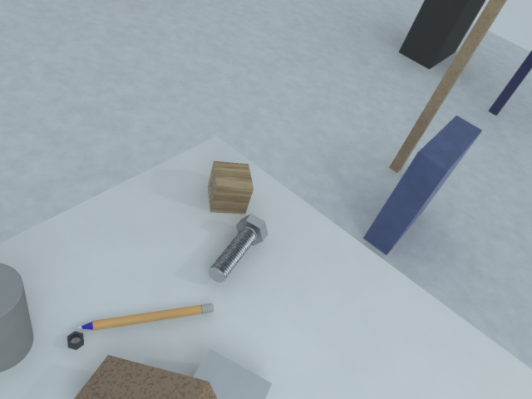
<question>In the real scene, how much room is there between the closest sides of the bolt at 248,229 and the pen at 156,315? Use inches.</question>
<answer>1in</answer>
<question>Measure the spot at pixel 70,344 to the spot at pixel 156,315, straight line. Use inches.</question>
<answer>3in</answer>
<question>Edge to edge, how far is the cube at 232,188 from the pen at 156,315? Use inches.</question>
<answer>5in</answer>
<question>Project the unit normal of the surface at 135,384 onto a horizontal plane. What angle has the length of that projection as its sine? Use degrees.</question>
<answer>31°</answer>
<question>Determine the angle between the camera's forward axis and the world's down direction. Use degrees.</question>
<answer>48°</answer>
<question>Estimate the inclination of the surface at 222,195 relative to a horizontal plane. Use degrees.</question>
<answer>90°</answer>
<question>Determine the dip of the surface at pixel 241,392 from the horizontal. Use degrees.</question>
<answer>0°</answer>
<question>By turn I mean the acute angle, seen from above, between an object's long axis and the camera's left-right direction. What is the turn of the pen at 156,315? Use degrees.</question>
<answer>19°</answer>
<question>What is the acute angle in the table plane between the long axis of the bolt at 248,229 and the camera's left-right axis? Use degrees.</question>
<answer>63°</answer>
